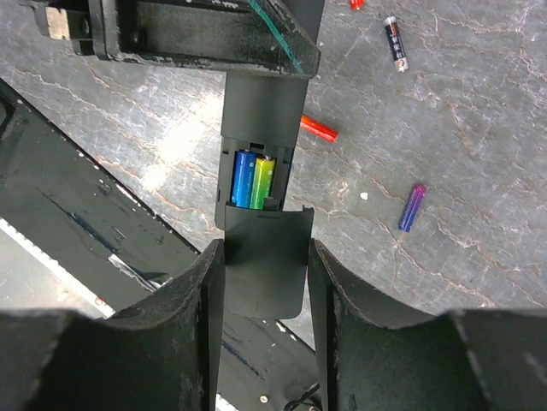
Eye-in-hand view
Prompt: closest to cam between the surface at 107,183 and the surface at 469,70? Answer in a sentence.
Response: Measured from the camera, the closer of the surface at 107,183 and the surface at 469,70 is the surface at 469,70.

Prompt: Quick sanity check: the surface at 212,181 more than 0.7 m out from the camera?
Response: nope

Prompt: Which is the more distant of the surface at 396,119 and the surface at 277,17? Answer in a sentence.
Response: Out of the surface at 396,119 and the surface at 277,17, the one further from the camera is the surface at 396,119.

